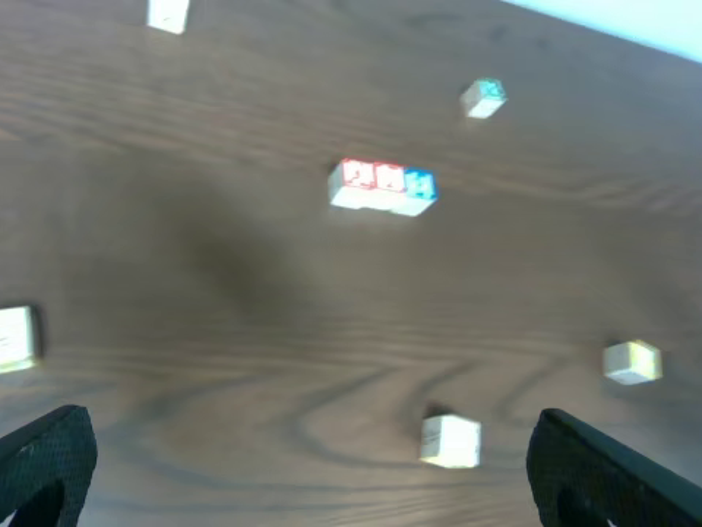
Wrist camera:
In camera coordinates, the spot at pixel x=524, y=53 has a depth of 672 millimetres.
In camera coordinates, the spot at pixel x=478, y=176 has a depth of 529 millimetres.
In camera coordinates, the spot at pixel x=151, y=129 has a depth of 377 millimetres.
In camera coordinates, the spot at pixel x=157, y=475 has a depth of 285 millimetres.
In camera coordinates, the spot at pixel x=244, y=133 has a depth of 416 millimetres.
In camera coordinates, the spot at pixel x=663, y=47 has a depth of 874 millimetres.
